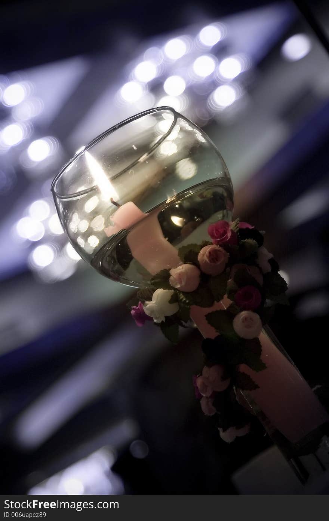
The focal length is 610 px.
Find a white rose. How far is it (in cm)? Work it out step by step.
Location: (160, 305)
Edge pixels: (151, 316), (173, 291)
Size in pixels = sqrt((173 - 151)**2 + (316 - 291)**2) = 33 px
Real size ~ 2.1 cm
Distance = focal length * real size / size in pixels = 610 * 2.1 / 33 = 38.8 cm
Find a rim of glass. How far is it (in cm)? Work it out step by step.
Location: (107, 134)
Edge pixels: (50, 189), (175, 111)
Size in pixels = sqrt((175 - 50)**2 + (189 - 111)**2) = 147 px
Real size ~ 9.4 cm
Distance = focal length * real size / size in pixels = 610 * 9.4 / 147 = 39.0 cm
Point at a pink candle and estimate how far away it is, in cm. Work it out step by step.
Location: (144, 238)
Edge pixels: (118, 208), (170, 267)
Size in pixels = sqrt((170 - 118)**2 + (267 - 208)**2) = 79 px
Real size ~ 4.9 cm
Distance = focal length * real size / size in pixels = 610 * 4.9 / 79 = 37.8 cm
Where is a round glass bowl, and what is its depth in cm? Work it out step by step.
Location: (142, 194)
Edge pixels: (75, 247), (211, 141)
Size in pixels = sqrt((211 - 75)**2 + (247 - 141)**2) = 172 px
Real size ~ 10.7 cm
Distance = focal length * real size / size in pixels = 610 * 10.7 / 172 = 37.9 cm
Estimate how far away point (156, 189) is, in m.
0.366
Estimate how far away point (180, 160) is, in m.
0.370
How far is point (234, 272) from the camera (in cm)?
37.7
